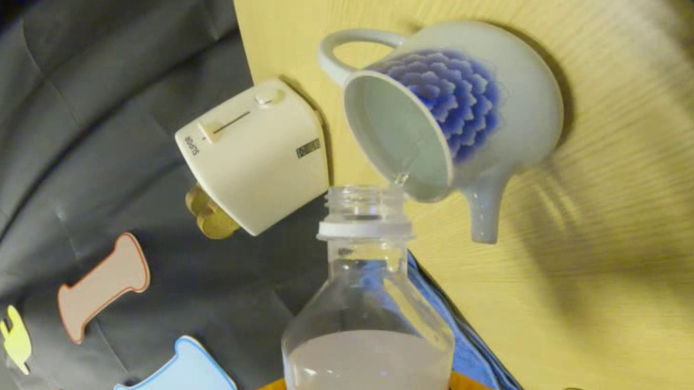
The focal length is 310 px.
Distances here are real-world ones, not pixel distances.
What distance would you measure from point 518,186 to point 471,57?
108mm

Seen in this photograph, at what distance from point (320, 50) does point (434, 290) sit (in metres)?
0.366

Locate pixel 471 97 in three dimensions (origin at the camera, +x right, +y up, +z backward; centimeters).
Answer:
(4.4, 4.2, -9.8)

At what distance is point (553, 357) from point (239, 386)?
50.6 cm

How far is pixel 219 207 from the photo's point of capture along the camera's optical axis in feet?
1.235

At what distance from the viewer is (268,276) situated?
50.0 centimetres

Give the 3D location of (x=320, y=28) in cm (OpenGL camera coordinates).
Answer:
(-2.5, 17.2, -23.3)

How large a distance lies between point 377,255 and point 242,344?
484 mm

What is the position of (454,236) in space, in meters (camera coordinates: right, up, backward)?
(0.105, -0.044, -0.277)

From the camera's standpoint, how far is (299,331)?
0.301 feet

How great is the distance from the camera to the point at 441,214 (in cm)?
27.3

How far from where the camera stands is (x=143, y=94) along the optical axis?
38.1cm

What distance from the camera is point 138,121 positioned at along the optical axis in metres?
0.380

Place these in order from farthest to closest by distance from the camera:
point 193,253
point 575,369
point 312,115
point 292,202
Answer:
point 193,253 > point 292,202 > point 312,115 > point 575,369

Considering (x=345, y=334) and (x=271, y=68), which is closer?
(x=345, y=334)

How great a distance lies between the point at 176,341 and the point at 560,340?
59.4 cm

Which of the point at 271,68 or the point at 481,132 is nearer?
the point at 481,132

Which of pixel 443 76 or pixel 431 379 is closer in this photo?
pixel 431 379

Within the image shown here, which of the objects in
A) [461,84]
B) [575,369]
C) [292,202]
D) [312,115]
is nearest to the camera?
[461,84]

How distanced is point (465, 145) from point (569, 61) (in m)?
0.076

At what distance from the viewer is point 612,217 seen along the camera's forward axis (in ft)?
0.371

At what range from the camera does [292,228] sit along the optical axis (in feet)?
1.766

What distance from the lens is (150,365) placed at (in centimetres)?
40.5
